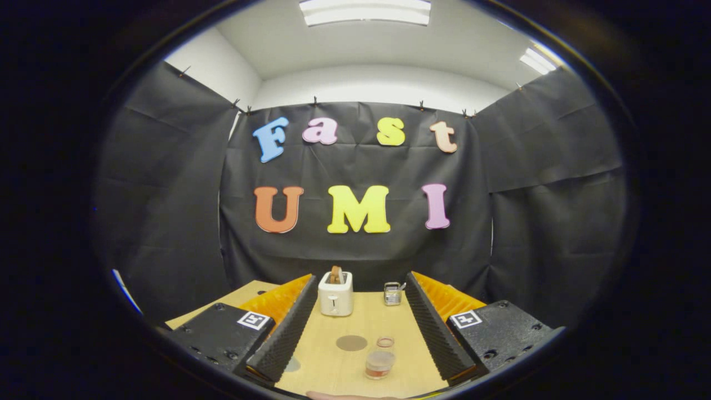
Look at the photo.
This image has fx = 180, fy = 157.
Q: What distance is the toaster at (335, 294) from the camera at (centimetres)? Format: JSON
A: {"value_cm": 56.7}
Q: the depth at the point at (438, 266) (centimetres)? Format: JSON
A: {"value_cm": 96.8}
Q: Tell me the distance from the viewpoint to the point at (221, 250). Measure in centimetres. Format: JSON
A: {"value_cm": 90.4}
Q: Could you estimate how far the metal rack at (393, 294) is from the camera (centimetres)? Format: JSON
A: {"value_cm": 69.4}
Q: In this picture, how far from the camera is the point at (264, 258) (centimetres)? Format: JSON
A: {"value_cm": 94.1}
Q: Is the point at (420, 195) less than 50 cm out from the lens? Format: JSON
A: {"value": false}
Q: Compute the norm of the vector from the metal rack at (393, 294) to the toaster at (335, 294). Measure in centimetres. Format: JSON
A: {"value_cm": 27.3}
Q: Looking at this photo, what's the depth of the point at (442, 119) (centimetres)? Format: JSON
A: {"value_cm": 112.5}
